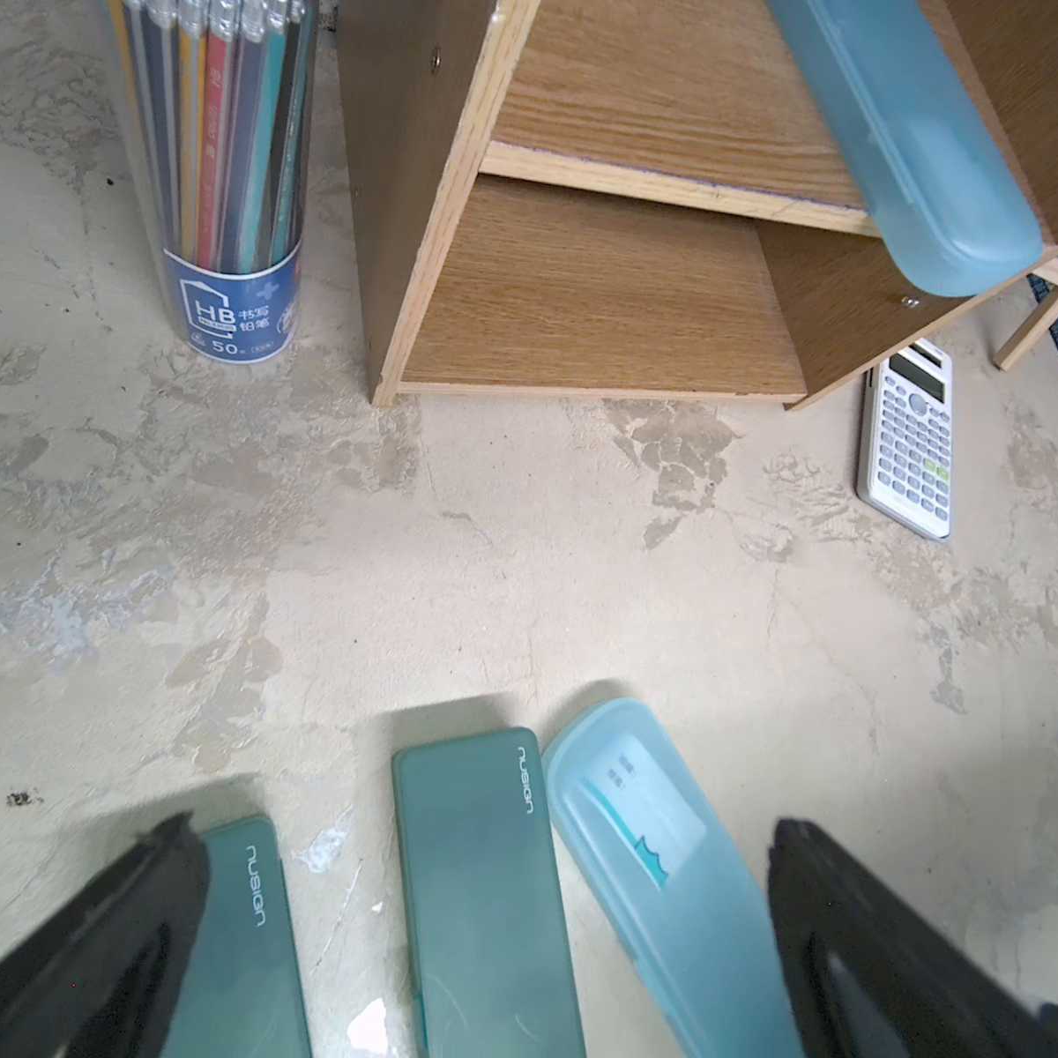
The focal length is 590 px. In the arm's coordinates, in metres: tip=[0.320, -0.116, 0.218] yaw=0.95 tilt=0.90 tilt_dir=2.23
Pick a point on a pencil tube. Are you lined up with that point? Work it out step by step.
Pencil tube: at (188, 41)
Spot straight below the gripper: (345, 794)
Error right in the image ≈ -0.081 m
Error up in the image ≈ 0.193 m
Image right, in the arm's axes = (cos(yaw), sin(yaw)) = (cos(0.95), sin(0.95)) = (0.582, 0.813)
Image up, in the arm's axes = (-sin(yaw), cos(yaw)) = (-0.813, 0.582)
Move = error right * image right + error up * image up = -0.081 * (0.582, 0.813) + 0.193 * (-0.813, 0.582) = (-0.204, 0.046) m
New position = tip + move = (0.320, -0.116) + (-0.204, 0.046) = (0.116, -0.070) m
Length of the move = sqrt((-0.204)^2 + 0.046^2) = 0.209 m
Lined up (within 0.02 m)? 0.209 >= 0.02, so no
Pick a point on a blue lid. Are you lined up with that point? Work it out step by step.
Blue lid: at (646, 839)
Spot straight below the gripper: (345, 794)
Error right in the image ≈ 0.146 m
Error up in the image ≈ -0.021 m
Image right, in the arm's axes = (cos(yaw), sin(yaw)) = (cos(0.95), sin(0.95)) = (0.582, 0.813)
Image up, in the arm's axes = (-sin(yaw), cos(yaw)) = (-0.813, 0.582)
Move = error right * image right + error up * image up = 0.146 * (0.582, 0.813) + (-0.021) * (-0.813, 0.582) = (0.102, 0.106) m
New position = tip + move = (0.320, -0.116) + (0.102, 0.106) = (0.422, -0.010) m
Length of the move = sqrt(0.102^2 + 0.106^2) = 0.147 m
Lined up (within 0.02 m)? 0.147 >= 0.02, so no
